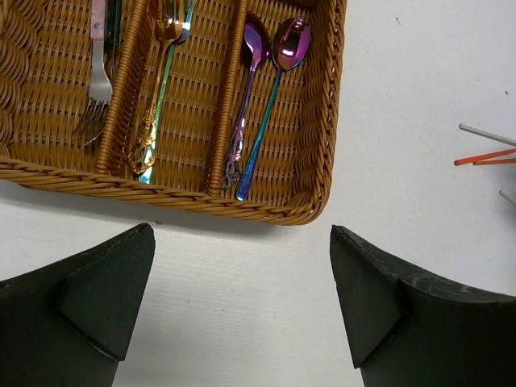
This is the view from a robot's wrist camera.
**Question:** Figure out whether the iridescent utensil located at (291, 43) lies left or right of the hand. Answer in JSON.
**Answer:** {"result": "right"}

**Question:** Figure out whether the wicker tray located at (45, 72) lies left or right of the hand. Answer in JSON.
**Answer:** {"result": "left"}

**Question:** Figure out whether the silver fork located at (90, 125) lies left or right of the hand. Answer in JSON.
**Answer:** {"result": "left"}

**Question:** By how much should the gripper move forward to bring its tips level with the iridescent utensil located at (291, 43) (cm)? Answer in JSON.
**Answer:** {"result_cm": 25.5}

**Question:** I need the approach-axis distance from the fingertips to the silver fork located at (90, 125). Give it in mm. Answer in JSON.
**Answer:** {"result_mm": 149}

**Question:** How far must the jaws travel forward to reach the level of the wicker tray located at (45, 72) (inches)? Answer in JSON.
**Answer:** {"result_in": 7.2}

